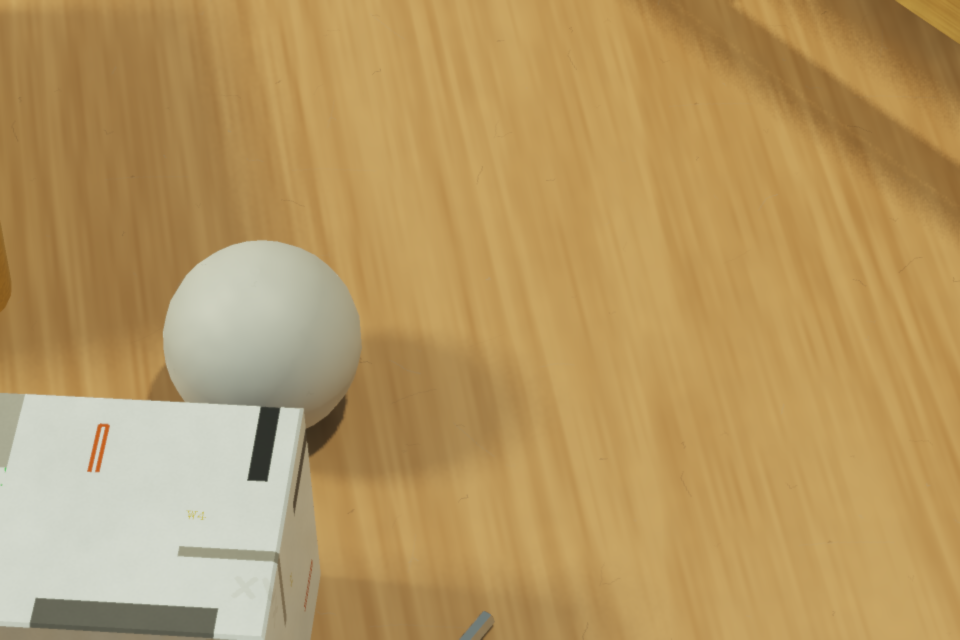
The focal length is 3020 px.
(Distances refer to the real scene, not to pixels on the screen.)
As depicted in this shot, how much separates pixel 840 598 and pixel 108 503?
7.63 inches

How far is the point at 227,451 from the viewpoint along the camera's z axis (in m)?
0.732

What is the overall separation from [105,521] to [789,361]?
0.705 feet

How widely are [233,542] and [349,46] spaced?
0.256m

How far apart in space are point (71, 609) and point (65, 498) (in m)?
0.033

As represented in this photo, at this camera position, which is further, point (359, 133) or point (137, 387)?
point (359, 133)

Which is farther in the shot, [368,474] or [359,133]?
[359,133]

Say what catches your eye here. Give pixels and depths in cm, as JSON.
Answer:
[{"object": "ball", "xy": [263, 331], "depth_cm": 78.5}]

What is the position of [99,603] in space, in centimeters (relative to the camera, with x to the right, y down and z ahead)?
(-8.8, 6.6, 70.2)

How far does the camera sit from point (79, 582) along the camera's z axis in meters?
0.706

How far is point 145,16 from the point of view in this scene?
94.1 centimetres

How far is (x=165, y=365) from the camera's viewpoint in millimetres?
842

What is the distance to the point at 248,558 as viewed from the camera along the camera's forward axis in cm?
70.9

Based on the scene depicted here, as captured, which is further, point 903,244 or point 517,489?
point 903,244

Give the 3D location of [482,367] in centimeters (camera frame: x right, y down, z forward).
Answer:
(0.1, 1.3, 83.9)

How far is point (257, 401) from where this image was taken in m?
0.790

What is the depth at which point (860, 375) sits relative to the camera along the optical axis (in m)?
0.833

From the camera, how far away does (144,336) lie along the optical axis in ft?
2.788
